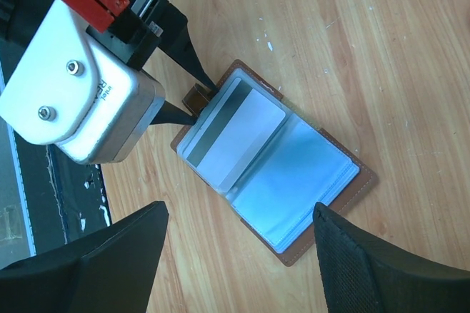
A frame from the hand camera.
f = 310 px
Q1. Sanity check: how long is the whitish-grey credit card really (cm)? Answer in a sentence.
A1. The real-world length of the whitish-grey credit card comes to approximately 8.8 cm.

Q2. Give me the range from the camera to the card holder near (288, 240). Answer in cm. Answer in a sentence.
A2. The image puts the card holder near (288, 240) at a depth of 24.7 cm.

Q3. what is distance of the whitish-grey credit card to the camera
Answer in cm. Answer in a sentence.
A3. The whitish-grey credit card has a depth from the camera of 25.9 cm.

Q4. If you measured straight from the card holder near (288, 240) to the whitish-grey credit card near (243, 120) with a ruler, what would you get (cm)? Answer in a sentence.
A4. A straight line from the card holder near (288, 240) to the whitish-grey credit card near (243, 120) would be 10.5 cm long.

